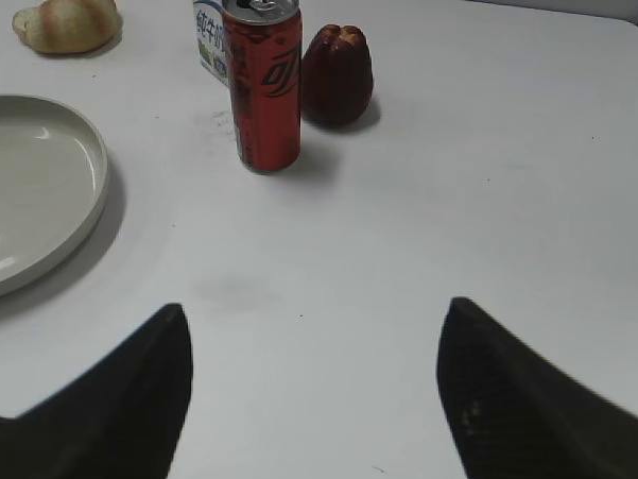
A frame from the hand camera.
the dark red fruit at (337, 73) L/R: right
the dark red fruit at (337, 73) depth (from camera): 44.2 cm
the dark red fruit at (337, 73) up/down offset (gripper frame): up by 1.5 cm
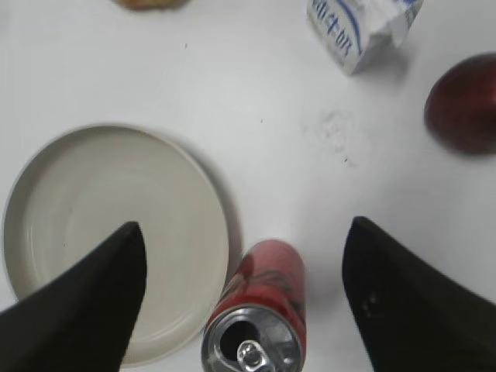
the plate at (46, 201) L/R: left
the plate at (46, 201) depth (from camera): 35.2 cm
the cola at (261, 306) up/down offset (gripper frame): down by 6.6 cm
